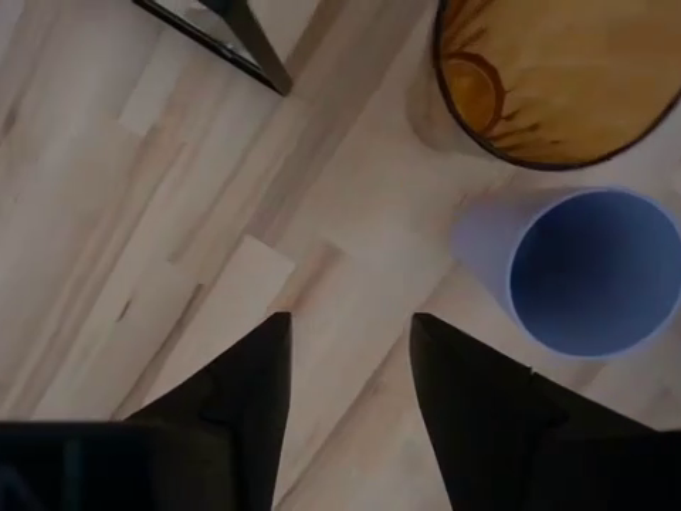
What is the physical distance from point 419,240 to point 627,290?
133 mm

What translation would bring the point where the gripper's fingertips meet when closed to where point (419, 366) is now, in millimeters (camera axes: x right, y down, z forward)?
(13, 5, -7)

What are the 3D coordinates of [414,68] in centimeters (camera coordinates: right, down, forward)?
(4.9, -12.4, 30.8)

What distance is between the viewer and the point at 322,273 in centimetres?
33.3

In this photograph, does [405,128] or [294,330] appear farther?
[294,330]

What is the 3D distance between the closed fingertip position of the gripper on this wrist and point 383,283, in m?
0.226

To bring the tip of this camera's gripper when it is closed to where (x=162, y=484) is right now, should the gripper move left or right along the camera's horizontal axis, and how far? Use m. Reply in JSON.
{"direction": "left", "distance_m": 0.019}

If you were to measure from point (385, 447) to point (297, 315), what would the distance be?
4.96 inches

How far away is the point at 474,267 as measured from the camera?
0.272 metres

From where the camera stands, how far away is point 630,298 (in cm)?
22.5

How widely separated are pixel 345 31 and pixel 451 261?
17.2 centimetres

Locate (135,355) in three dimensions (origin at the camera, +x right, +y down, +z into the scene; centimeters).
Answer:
(-15.8, 7.7, 34.4)

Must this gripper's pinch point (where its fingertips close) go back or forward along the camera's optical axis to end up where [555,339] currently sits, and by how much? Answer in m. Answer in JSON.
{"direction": "forward", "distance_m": 0.110}

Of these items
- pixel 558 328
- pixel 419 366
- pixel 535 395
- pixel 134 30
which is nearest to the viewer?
pixel 535 395

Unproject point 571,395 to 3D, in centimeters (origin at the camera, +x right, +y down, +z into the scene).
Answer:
(3.3, 2.0, 6.7)

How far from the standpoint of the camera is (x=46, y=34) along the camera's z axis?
0.303 meters

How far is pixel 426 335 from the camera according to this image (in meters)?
0.096

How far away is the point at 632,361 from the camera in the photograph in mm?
345

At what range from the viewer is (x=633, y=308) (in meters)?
0.220

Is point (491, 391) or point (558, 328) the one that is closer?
point (491, 391)

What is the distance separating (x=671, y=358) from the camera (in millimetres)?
345

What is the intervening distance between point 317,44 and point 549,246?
0.206 meters

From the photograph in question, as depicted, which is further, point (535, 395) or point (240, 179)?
point (240, 179)

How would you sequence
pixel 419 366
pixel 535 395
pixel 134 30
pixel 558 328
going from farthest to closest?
1. pixel 134 30
2. pixel 558 328
3. pixel 419 366
4. pixel 535 395

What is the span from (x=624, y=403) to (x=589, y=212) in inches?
7.31

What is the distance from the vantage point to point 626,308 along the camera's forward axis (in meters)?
0.224

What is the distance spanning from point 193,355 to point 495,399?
1.022 ft
